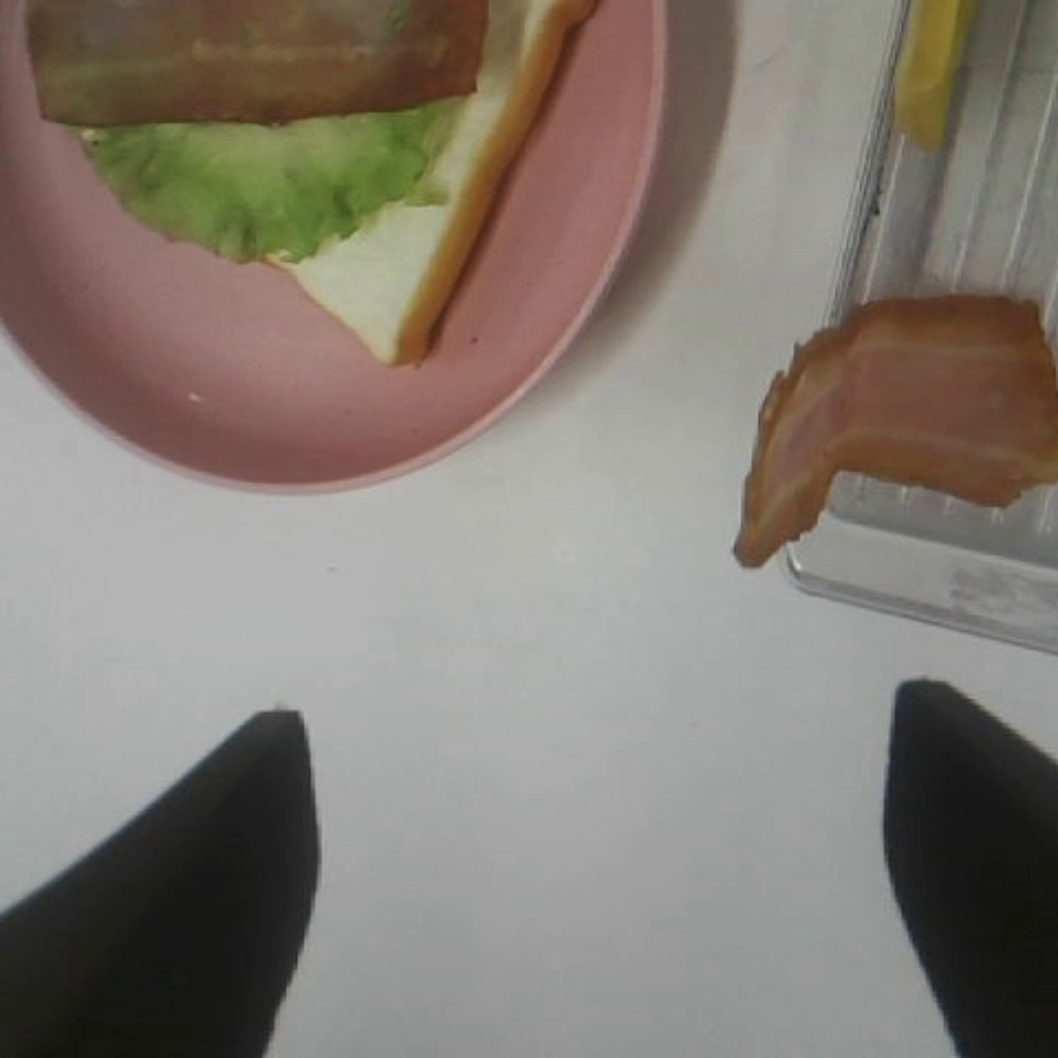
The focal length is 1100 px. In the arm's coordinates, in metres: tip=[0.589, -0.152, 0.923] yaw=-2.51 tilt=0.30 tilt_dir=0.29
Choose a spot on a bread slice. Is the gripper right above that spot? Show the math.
Bread slice: pixel (386, 276)
Spot straight below the gripper: (756, 436)
Error right in the picture ≈ -0.093 m
Error up in the picture ≈ 0.040 m
Picture right, in the arm's axes = (cos(yaw), sin(yaw)) = (cos(-2.51), sin(-2.51)) = (-0.807, -0.590)
Picture up, in the arm's axes = (-sin(yaw), cos(yaw)) = (0.590, -0.807)
Move = error right × picture right + error up × picture up = -0.093 × (-0.807, -0.590) + 0.040 × (0.590, -0.807) = (0.099, 0.023) m
Target = tip + move = (0.589, -0.152) + (0.099, 0.023) = (0.688, -0.129) m
Length of the move = √(0.099² + 0.023²) = 0.102 m
Lined up (within 0.02 m)? 0.102 ≥ 0.02, so no
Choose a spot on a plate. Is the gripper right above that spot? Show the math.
Plate: pixel (199, 358)
Spot straight below the gripper: (756, 436)
Error right in the picture ≈ -0.160 m
Error up in the picture ≈ 0.014 m
Picture right, in the arm's axes = (cos(yaw), sin(yaw)) = (cos(-2.51), sin(-2.51)) = (-0.807, -0.590)
Picture up, in the arm's axes = (-sin(yaw), cos(yaw)) = (0.590, -0.807)
Move = error right × picture right + error up × picture up = -0.160 × (-0.807, -0.590) + 0.014 × (0.590, -0.807) = (0.137, 0.083) m
Target = tip + move = (0.589, -0.152) + (0.137, 0.083) = (0.726, -0.069) m
Length of the move = √(0.137² + 0.083²) = 0.160 m
Lined up (within 0.02 m)? 0.160 ≥ 0.02, so no
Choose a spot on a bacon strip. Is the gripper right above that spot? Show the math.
Bacon strip: pixel (117, 60)
Spot straight below the gripper: (756, 436)
Error right in the picture ≈ -0.165 m
Error up in the picture ≈ 0.092 m
Picture right, in the arm's axes = (cos(yaw), sin(yaw)) = (cos(-2.51), sin(-2.51)) = (-0.807, -0.590)
Picture up, in the arm's axes = (-sin(yaw), cos(yaw)) = (0.590, -0.807)
Move = error right × picture right + error up × picture up = -0.165 × (-0.807, -0.590) + 0.092 × (0.590, -0.807) = (0.187, 0.023) m
Target = tip + move = (0.589, -0.152) + (0.187, 0.023) = (0.776, -0.129) m
Length of the move = √(0.187² + 0.023²) = 0.188 m
Lined up (within 0.02 m)? 0.188 ≥ 0.02, so no
